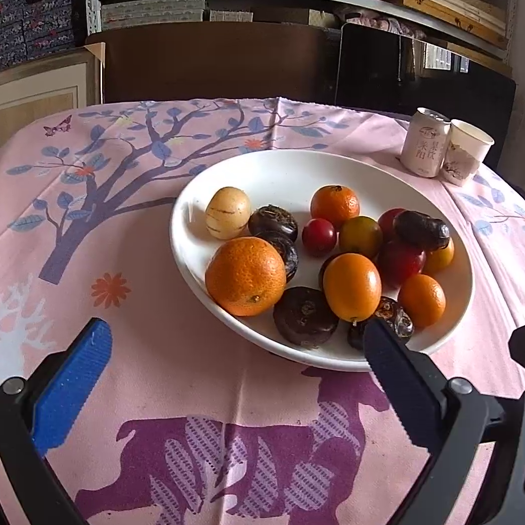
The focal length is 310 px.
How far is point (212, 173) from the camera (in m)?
0.29
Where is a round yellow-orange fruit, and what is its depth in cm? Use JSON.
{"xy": [351, 282], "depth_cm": 16.3}
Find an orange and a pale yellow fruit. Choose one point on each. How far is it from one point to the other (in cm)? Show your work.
Orange: pixel (245, 277), depth: about 16.3 cm
Pale yellow fruit: pixel (228, 211), depth: about 23.0 cm
Difference in the image plane: about 4.1 cm
Depth difference = 23.0 - 16.3 = 6.7 cm
Straight-line distance = sqrt(difference in the image plane^2 + depth difference^2) = sqrt(4.1^2 + 6.7^2) = 7.9 cm
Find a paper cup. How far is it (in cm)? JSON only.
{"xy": [468, 146], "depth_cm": 32.6}
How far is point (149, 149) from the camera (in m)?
0.40
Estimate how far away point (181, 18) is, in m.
0.93
